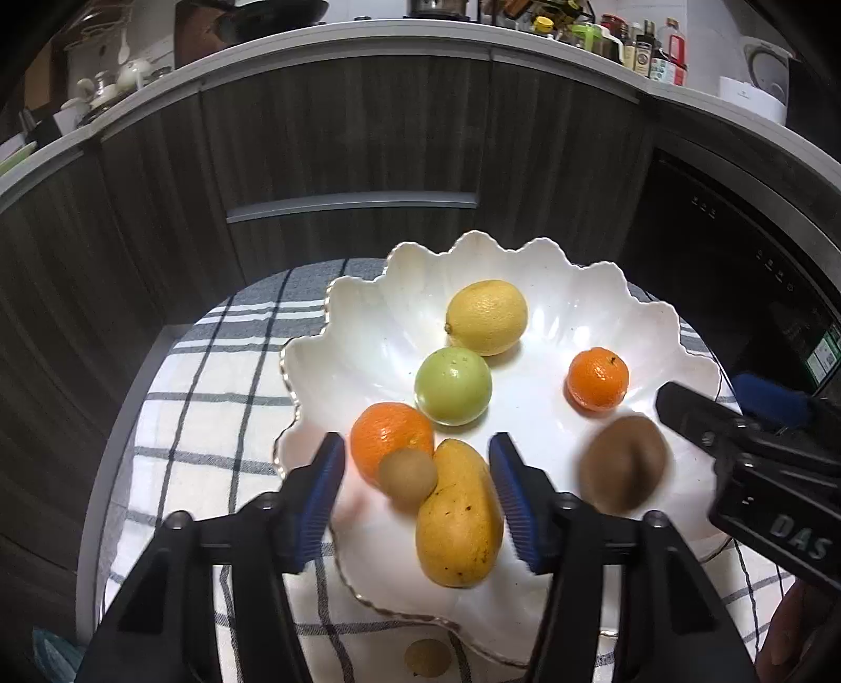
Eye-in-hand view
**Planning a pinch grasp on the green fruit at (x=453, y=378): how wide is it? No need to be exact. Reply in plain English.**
5 centimetres or so.

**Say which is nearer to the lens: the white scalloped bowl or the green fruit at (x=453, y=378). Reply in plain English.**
That would be the green fruit.

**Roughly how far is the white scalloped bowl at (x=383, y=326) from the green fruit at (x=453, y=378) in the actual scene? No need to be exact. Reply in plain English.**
Roughly 7 centimetres.

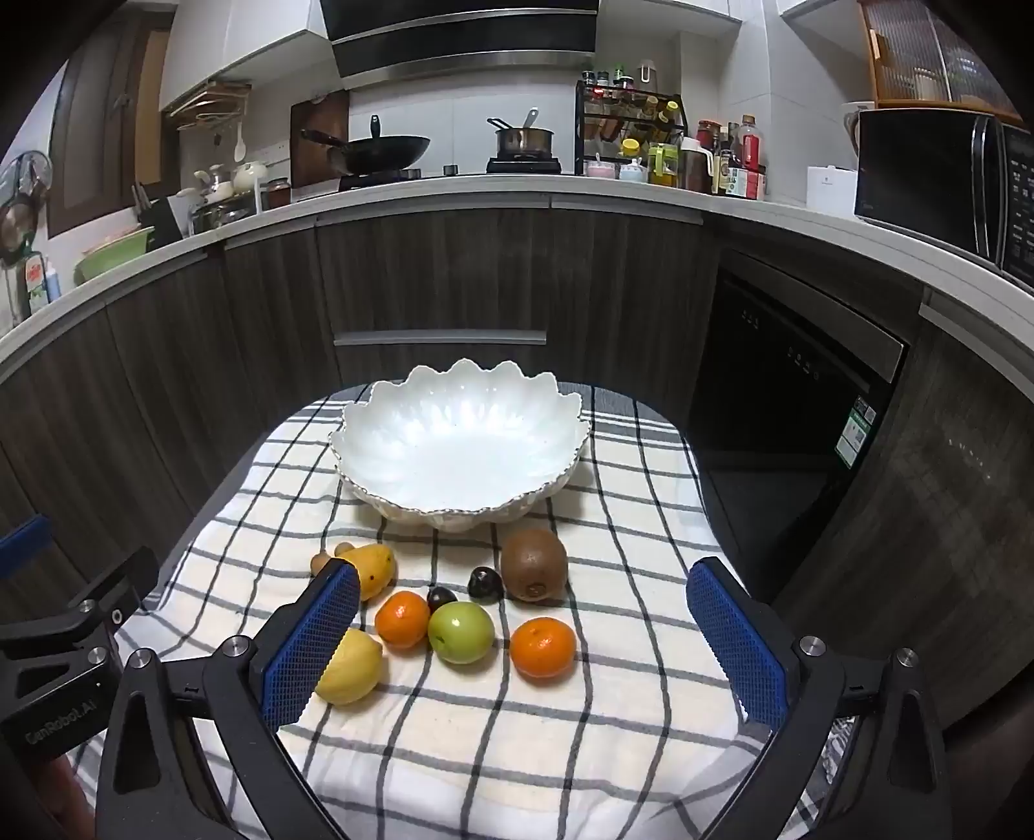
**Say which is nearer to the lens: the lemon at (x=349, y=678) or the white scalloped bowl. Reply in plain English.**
That would be the lemon.

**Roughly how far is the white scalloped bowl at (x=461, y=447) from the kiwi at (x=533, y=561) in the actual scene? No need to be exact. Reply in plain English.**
Roughly 22 centimetres.

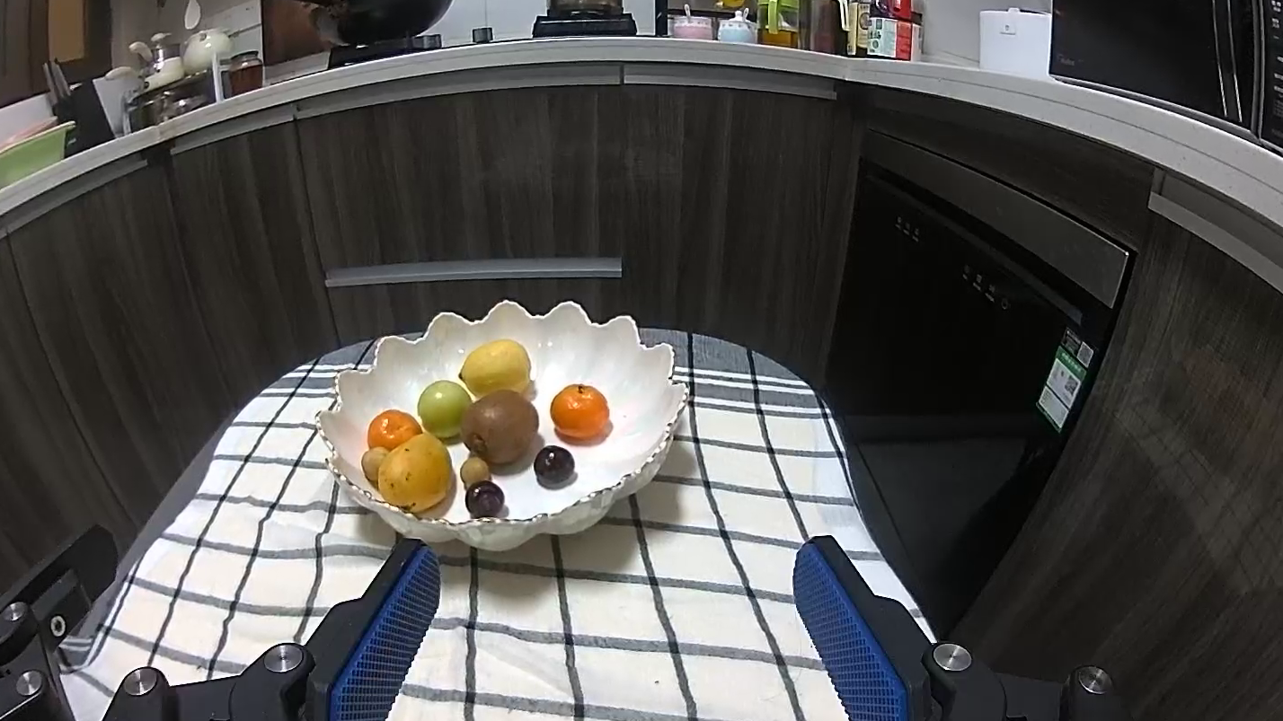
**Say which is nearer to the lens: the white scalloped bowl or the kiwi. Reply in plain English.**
That would be the kiwi.

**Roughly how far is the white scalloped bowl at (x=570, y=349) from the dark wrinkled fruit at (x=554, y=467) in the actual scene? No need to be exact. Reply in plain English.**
Roughly 15 centimetres.

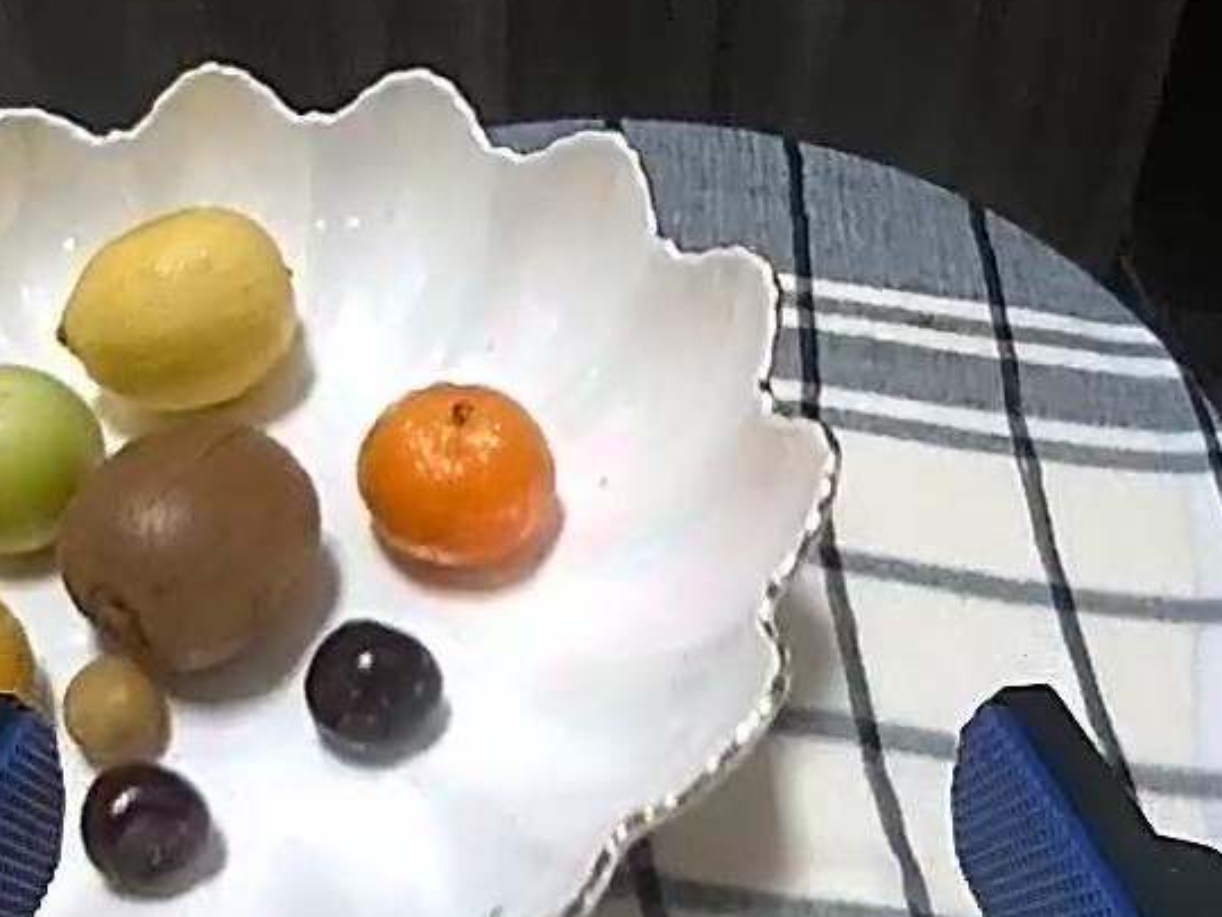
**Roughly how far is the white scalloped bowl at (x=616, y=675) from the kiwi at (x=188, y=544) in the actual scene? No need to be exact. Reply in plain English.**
Roughly 10 centimetres.

